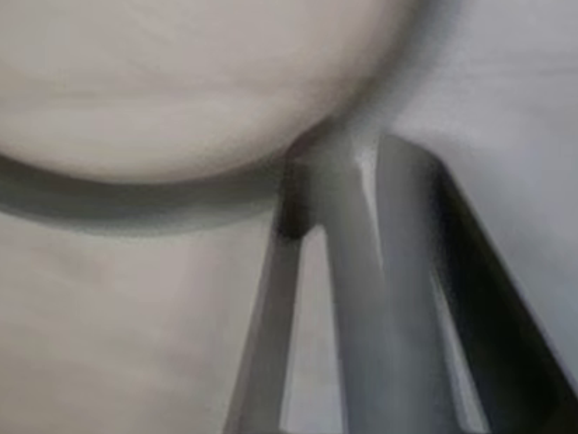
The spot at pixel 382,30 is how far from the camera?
Approx. 14.3 inches
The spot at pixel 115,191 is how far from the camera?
Approx. 15.3 inches
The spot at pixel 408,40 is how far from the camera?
Approx. 14.4 inches
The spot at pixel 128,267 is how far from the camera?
Approx. 16.3 inches
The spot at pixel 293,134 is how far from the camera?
Approx. 15.2 inches
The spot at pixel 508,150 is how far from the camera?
Approx. 16.0 inches
